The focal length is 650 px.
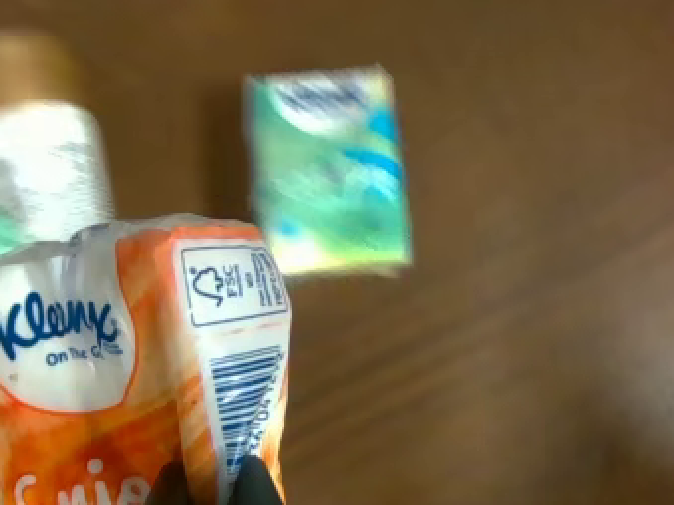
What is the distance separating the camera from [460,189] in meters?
0.29

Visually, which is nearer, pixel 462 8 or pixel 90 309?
pixel 90 309

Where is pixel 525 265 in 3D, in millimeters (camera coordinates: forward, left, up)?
(287, -77, -6)

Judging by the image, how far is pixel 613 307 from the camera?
0.29m

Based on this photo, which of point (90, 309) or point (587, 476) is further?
point (587, 476)

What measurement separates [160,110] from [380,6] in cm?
11.0

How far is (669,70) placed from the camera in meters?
0.31

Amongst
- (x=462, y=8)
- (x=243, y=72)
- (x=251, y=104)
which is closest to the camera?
(x=251, y=104)

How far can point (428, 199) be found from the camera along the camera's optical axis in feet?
0.94

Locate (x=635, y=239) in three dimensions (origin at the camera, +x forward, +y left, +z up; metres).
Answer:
(0.297, -0.123, 0.005)

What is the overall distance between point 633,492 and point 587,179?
128mm

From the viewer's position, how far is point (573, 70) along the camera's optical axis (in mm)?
307

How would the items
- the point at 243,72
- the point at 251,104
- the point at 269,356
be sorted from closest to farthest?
the point at 269,356
the point at 251,104
the point at 243,72

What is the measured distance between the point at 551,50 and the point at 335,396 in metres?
0.18

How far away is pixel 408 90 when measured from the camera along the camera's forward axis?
11.57 inches

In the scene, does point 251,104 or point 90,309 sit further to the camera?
point 251,104

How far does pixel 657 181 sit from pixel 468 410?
128 millimetres

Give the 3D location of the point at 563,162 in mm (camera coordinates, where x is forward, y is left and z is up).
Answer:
(298, -95, 39)

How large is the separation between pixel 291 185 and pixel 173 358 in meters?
0.17

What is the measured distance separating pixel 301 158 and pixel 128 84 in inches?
3.51

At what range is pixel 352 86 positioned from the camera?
0.873 feet

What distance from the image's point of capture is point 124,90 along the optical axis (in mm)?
274

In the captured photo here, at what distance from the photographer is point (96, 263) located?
0.323 feet
